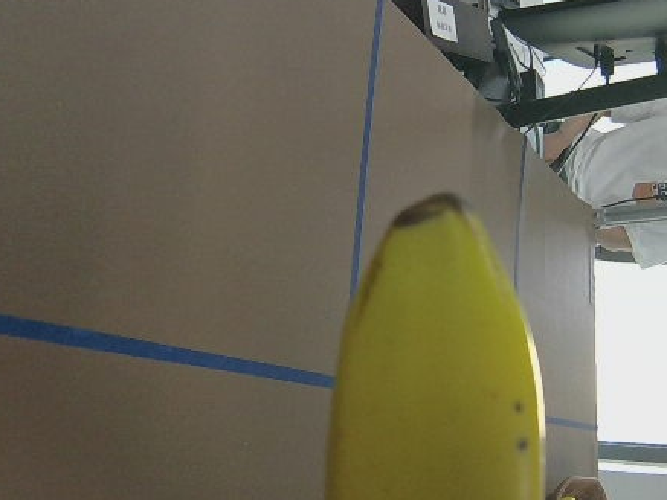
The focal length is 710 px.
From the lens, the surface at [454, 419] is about 113 millimeters away.
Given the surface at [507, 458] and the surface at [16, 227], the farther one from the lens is the surface at [16, 227].
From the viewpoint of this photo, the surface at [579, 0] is 847 millimeters away.
